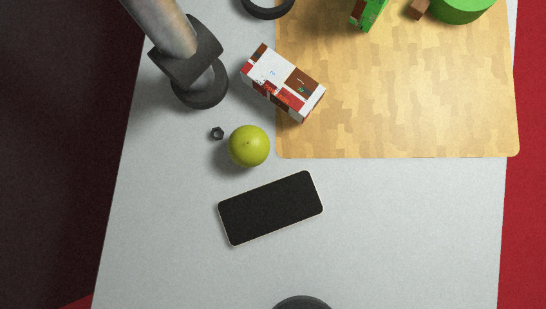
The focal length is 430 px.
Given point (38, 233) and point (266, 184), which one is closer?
point (266, 184)

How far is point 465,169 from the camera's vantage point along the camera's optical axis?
2.226 ft

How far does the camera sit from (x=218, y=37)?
70.6 centimetres

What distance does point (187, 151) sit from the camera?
0.68m

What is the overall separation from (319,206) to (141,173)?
0.932ft

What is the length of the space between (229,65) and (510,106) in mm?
462

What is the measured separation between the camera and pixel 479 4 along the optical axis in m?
0.67

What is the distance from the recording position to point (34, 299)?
30.51 inches

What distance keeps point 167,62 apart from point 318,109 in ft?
0.87

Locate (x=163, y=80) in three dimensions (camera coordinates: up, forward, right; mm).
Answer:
(121, 694, -179)

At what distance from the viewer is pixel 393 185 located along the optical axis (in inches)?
26.53

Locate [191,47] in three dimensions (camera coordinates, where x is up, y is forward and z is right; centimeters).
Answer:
(13.1, 52.1, -10.0)

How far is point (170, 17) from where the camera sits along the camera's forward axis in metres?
0.46

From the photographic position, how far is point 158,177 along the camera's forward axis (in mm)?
671

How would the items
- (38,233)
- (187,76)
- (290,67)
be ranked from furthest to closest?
1. (38,233)
2. (290,67)
3. (187,76)

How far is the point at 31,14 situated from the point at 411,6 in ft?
1.94

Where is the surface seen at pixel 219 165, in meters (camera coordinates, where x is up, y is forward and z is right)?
(-0.017, 0.675, -0.084)

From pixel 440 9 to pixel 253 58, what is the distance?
0.32 meters

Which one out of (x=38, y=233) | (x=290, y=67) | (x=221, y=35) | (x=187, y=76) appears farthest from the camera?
(x=38, y=233)

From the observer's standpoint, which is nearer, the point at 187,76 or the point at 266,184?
the point at 187,76

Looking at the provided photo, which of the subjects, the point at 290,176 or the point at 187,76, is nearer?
the point at 187,76

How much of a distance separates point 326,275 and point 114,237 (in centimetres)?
33.2

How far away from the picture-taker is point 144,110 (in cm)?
68.7
